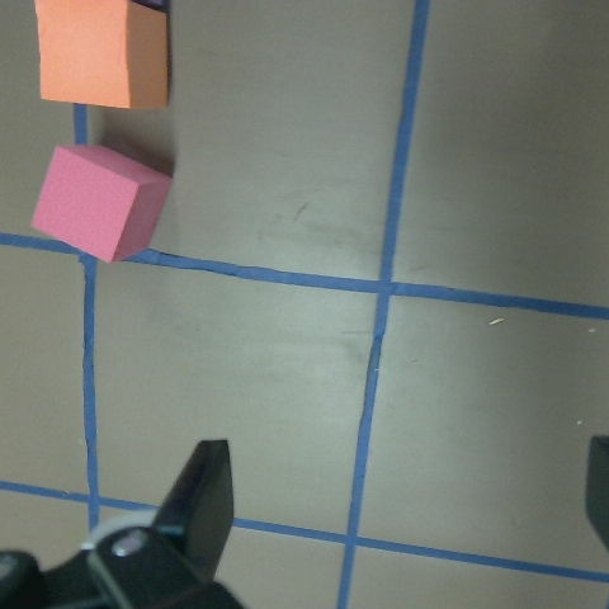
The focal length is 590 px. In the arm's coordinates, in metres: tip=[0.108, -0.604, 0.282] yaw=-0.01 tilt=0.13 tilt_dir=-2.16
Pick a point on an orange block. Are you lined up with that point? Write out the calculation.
Orange block: at (103, 47)
Going straight down, the gripper lands at: (418, 231)
Offset right in the picture ≈ -0.190 m
Offset up in the picture ≈ 0.125 m
Picture right, in the arm's axes = (cos(yaw), sin(yaw)) = (cos(-0.01), sin(-0.01)) = (1.000, -0.010)
Picture up, in the arm's axes = (-sin(yaw), cos(yaw)) = (0.010, 1.000)
Move = offset right × picture right + offset up × picture up = -0.190 × (1.000, -0.010) + 0.125 × (0.010, 1.000) = (-0.189, 0.127) m
Target = tip + move = (0.108, -0.604) + (-0.189, 0.127) = (-0.081, -0.477) m
Length of the move = √((-0.189)² + 0.127²) = 0.228 m
Lined up (within 0.02 m)? 0.228 ≥ 0.02, so no
